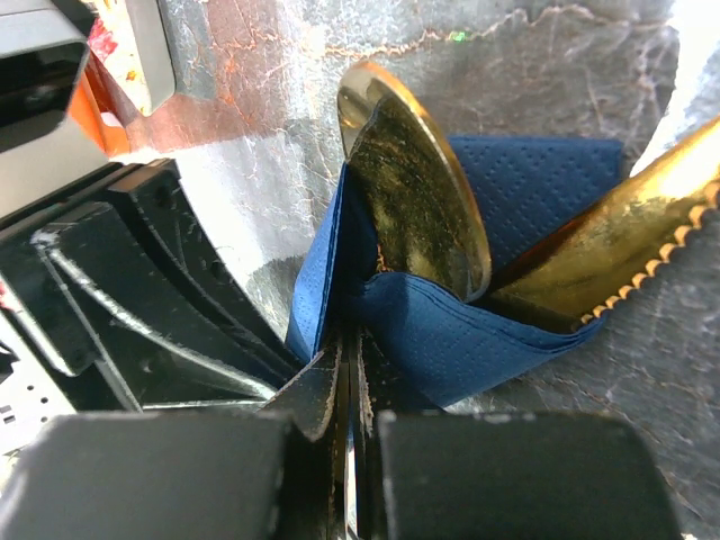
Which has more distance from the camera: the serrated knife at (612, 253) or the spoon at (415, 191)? The spoon
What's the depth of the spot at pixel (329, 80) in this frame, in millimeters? About 111 mm
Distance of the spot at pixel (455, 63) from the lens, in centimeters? About 7.8 cm
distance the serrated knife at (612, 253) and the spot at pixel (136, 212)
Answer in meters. About 0.136 m
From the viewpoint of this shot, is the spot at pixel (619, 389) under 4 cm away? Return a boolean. False
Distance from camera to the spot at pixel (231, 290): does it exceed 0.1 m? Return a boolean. True
